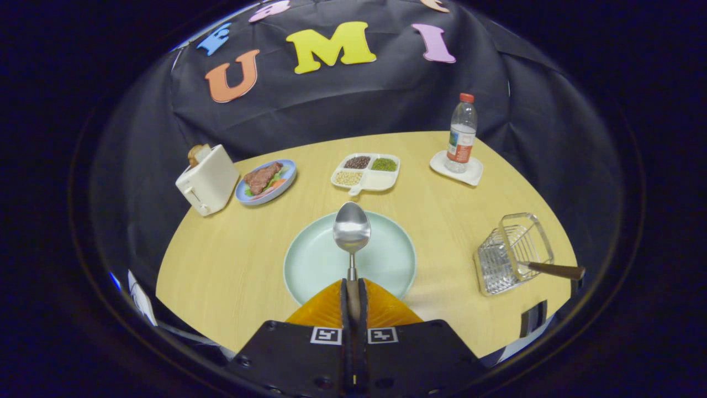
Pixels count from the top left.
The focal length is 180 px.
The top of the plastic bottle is 0.226 m above the table.
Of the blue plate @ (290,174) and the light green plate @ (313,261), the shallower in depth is the light green plate.
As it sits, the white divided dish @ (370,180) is 0.017 m tall.
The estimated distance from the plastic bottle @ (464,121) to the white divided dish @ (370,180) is 0.274 m.
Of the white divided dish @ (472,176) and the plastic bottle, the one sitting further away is the white divided dish.
